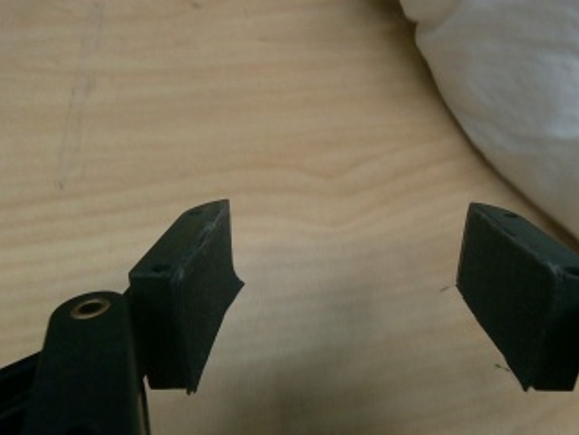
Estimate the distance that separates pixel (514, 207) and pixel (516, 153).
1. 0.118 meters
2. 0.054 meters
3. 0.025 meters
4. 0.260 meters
3
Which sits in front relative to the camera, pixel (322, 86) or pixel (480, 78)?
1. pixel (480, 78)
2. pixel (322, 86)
1
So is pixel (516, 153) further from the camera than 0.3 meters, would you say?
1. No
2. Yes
1
